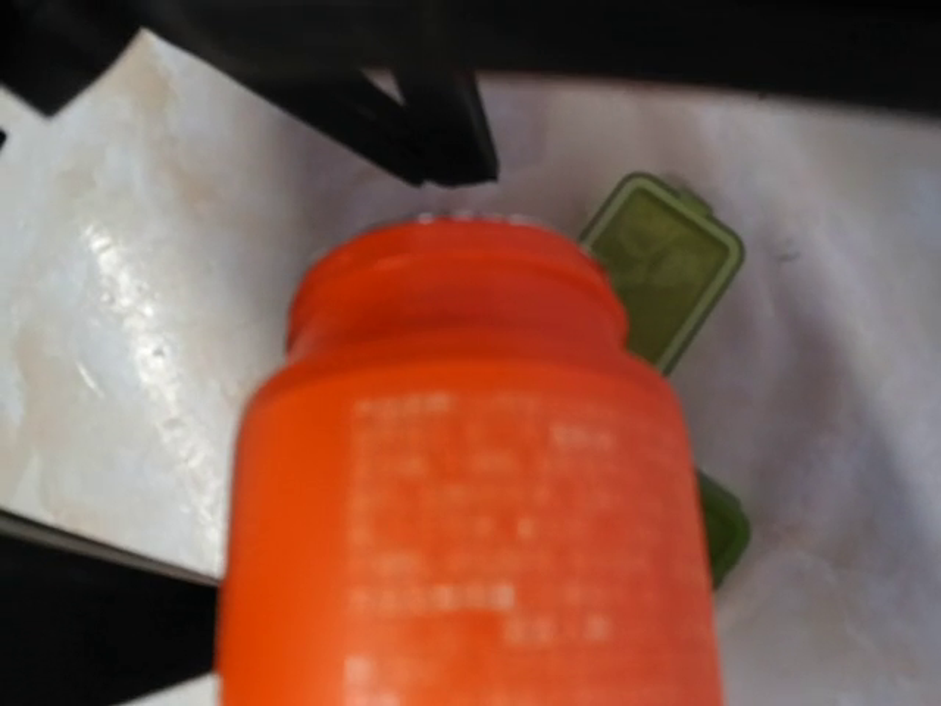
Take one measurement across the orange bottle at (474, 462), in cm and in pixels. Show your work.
Actual size ≈ 4.4 cm
Opposite edges: (237, 462), (690, 462)
Apparent size = 690 − 237 = 453 px
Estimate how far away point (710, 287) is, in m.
0.140
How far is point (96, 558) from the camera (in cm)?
6.2
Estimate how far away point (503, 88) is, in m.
0.164
